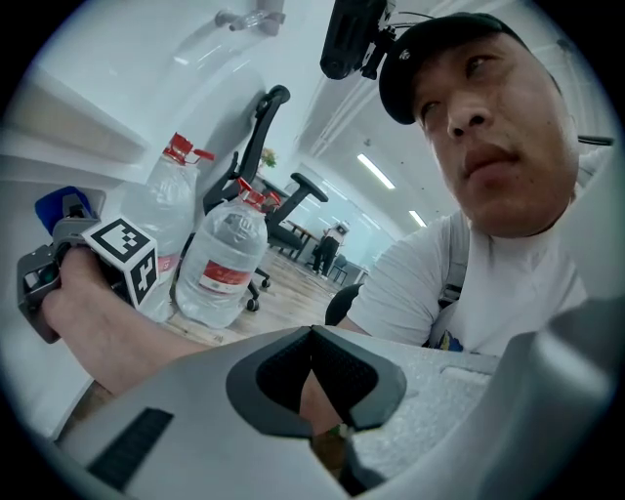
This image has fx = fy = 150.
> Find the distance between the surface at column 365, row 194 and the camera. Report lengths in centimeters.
413 cm
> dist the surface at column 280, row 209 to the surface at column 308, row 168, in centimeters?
346 cm
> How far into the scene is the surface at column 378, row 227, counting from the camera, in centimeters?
421 cm
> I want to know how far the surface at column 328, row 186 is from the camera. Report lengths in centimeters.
376 cm
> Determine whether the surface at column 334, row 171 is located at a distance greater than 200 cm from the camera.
yep
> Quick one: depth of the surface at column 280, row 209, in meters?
0.71 m
